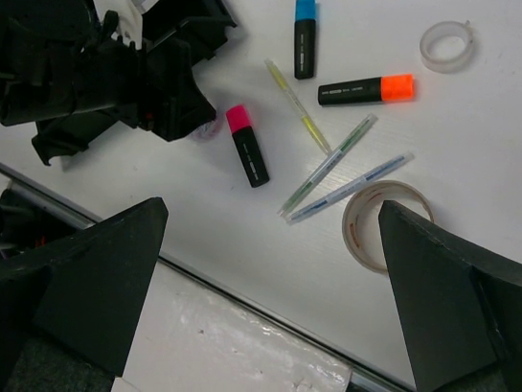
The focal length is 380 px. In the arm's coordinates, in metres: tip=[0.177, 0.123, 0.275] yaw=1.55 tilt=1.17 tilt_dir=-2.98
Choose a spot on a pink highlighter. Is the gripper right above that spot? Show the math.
Pink highlighter: pixel (246, 143)
Spot straight below the gripper: (382, 239)
Offset right in the image ~ -0.149 m
Offset up in the image ~ 0.114 m
Image right, in the arm's axes = (cos(yaw), sin(yaw)) = (cos(1.55), sin(1.55)) = (0.021, 1.000)
Image up, in the arm's axes = (-sin(yaw), cos(yaw)) = (-1.000, 0.021)
Move = offset right * image right + offset up * image up = -0.149 * (0.021, 1.000) + 0.114 * (-1.000, 0.021) = (-0.117, -0.147) m
New position = tip + move = (0.177, 0.123) + (-0.117, -0.147) = (0.060, -0.024) m
Length of the move = sqrt((-0.117)**2 + (-0.147)**2) = 0.188 m
Lined up (within 0.02 m)? 0.188 >= 0.02, so no
